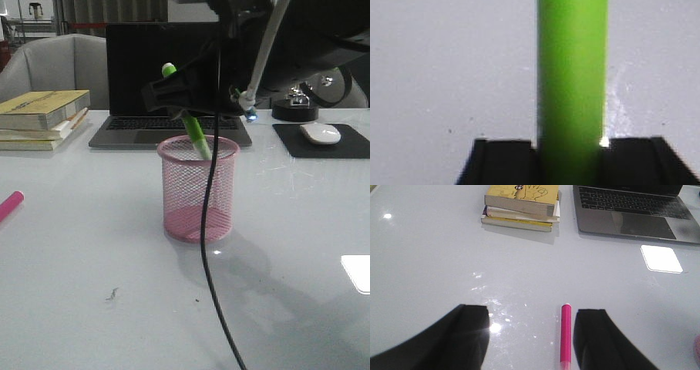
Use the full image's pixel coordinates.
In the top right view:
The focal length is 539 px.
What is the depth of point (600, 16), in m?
0.105
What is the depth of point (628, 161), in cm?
10.6
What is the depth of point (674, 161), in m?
0.104
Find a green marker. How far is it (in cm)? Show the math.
Position in the image: (572, 113)
Edge pixels: (537, 120), (604, 120)
Size in the image = 604 − 537 = 67 px
True size ≈ 1.4 cm
Distance from the camera = focal length × true size / size in the image = 539 × 1.4 / 67 = 11.3 cm
